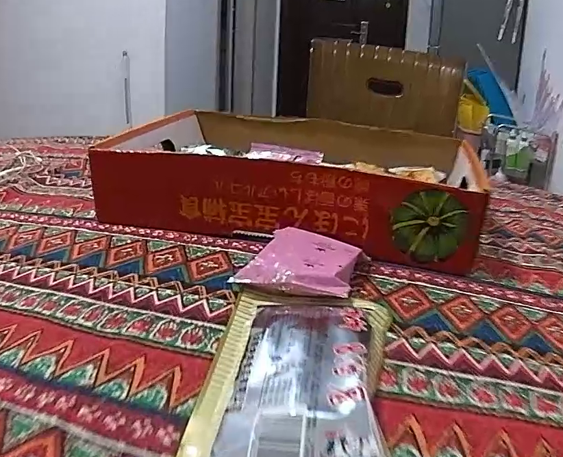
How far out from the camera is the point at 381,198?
1.206 feet

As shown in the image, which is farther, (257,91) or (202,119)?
(257,91)

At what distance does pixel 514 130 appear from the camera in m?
1.90

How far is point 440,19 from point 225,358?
3.01 meters

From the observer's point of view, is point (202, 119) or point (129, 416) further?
point (202, 119)

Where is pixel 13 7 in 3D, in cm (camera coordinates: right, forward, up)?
(-171.8, 283.5, 157.5)

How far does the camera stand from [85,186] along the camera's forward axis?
1.812 ft

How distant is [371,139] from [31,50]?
3.11 meters

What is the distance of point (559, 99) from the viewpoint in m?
1.84

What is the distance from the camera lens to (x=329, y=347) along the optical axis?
0.25 metres

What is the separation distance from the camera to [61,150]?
730 mm

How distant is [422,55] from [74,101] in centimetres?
243.5

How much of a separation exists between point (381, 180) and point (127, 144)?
0.24 meters

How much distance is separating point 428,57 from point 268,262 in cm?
108.2

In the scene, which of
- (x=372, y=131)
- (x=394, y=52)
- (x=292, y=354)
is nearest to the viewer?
(x=292, y=354)

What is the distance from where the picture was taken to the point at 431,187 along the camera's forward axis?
1.163 feet

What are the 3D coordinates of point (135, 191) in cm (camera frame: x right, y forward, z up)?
(-12.2, 41.9, 3.5)

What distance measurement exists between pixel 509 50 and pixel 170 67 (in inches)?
77.79

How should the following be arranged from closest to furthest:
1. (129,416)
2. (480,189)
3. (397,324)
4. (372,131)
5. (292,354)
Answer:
(129,416)
(292,354)
(397,324)
(480,189)
(372,131)

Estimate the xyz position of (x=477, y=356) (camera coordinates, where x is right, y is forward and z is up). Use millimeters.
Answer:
(115, 275, -71)

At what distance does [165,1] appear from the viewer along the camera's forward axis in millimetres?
2661

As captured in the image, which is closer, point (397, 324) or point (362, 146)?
point (397, 324)

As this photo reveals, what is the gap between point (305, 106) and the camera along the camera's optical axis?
4.89 metres
